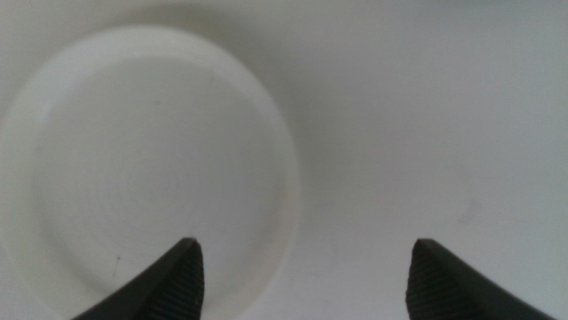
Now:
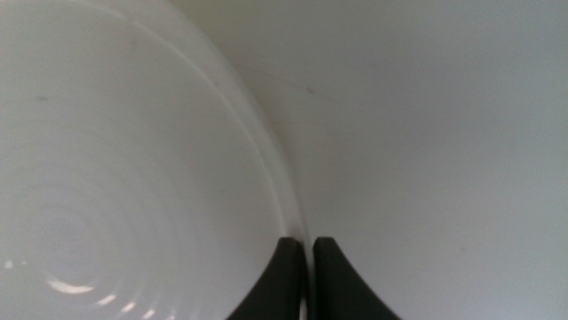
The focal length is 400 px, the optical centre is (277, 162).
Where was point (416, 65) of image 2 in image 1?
[331, 88]
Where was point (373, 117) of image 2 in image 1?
[309, 116]
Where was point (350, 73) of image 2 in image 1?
[296, 92]
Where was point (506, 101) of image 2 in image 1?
[380, 107]
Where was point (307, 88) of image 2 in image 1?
[273, 101]
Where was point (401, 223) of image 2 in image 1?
[328, 179]
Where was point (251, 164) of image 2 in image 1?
[241, 142]
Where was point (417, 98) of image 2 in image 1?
[333, 105]
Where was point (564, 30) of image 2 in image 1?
[407, 68]
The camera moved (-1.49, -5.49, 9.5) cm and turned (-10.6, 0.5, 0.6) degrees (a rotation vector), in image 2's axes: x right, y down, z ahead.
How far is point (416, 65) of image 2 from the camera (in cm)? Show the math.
In image 1: (331, 88)
Lens distortion: small
Corrected for the turn = (331, 88) rotated by (10.6, -0.5, -0.6) degrees = (329, 7)
Parallax in x = 329 - 416 = -87 px
Pixels from centre = 329 - 277 = 52 px
Depth = (focal length * move right - pixels from centre * move ahead) / parallax = (400 * (-1.49) - 52 * 9.5) / (-87) = (-596 - 494) / (-87) = -1090 / (-87) = 12.5 cm
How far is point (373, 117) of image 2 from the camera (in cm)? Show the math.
In image 1: (309, 116)
Lens distortion: small
Corrected for the turn = (309, 116) rotated by (10.6, -0.5, -0.6) degrees = (306, 38)
Parallax in y = 38 - 117 = -79 px
Pixels from centre = 38 - 162 = -124 px
Depth = (focal length * move down - pixels from centre * move ahead) / parallax = (400 * (-5.49) - (-124) * 9.5) / (-79) = (-2196 - (-1178)) / (-79) = -1018 / (-79) = 12.9 cm
